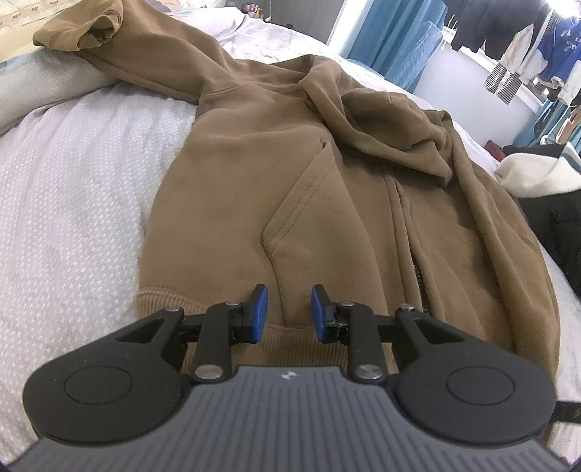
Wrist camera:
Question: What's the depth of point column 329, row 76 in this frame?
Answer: 0.334 metres

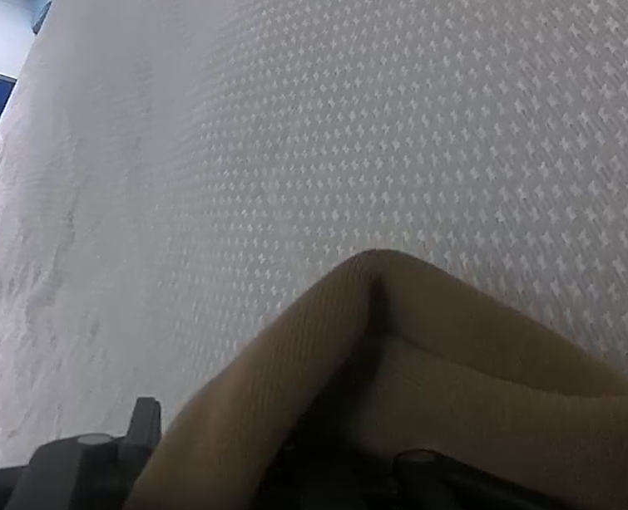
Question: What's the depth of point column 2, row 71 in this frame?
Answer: 1.272 metres

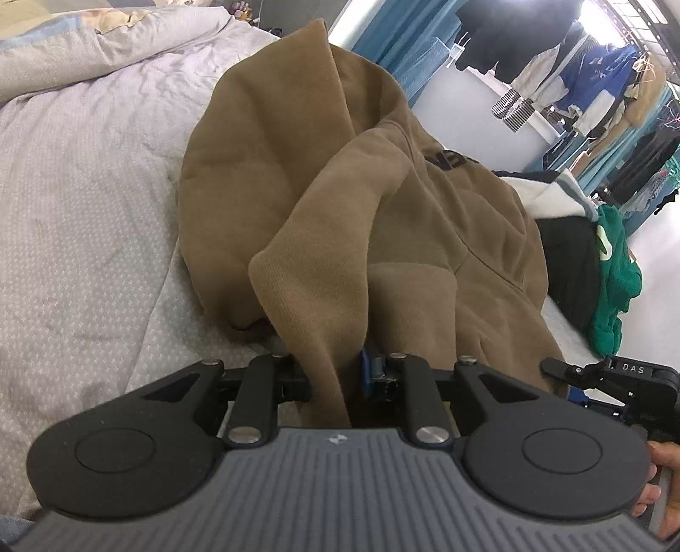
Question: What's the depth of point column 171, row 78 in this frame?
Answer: 0.415 metres

